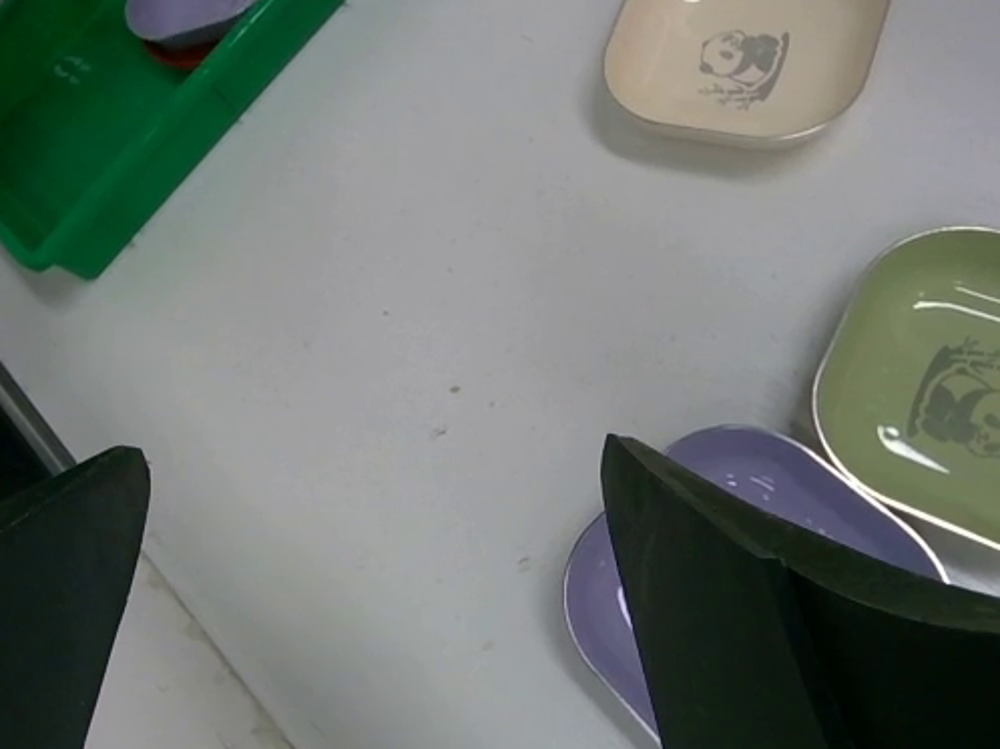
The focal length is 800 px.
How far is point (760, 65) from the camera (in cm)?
47.4
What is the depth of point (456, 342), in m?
0.479
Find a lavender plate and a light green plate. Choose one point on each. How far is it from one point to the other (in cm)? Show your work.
Lavender plate: at (770, 470), depth ≈ 38.2 cm
Light green plate: at (926, 392), depth ≈ 38.5 cm
Offset across the image ≈ 8.8 cm
Depth offset = 38.5 - 38.2 = 0.3 cm
Total distance = sqrt(offset across the image^2 + depth offset^2) = sqrt(8.8^2 + 0.3^2) = 8.8 cm
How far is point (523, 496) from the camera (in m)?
0.435
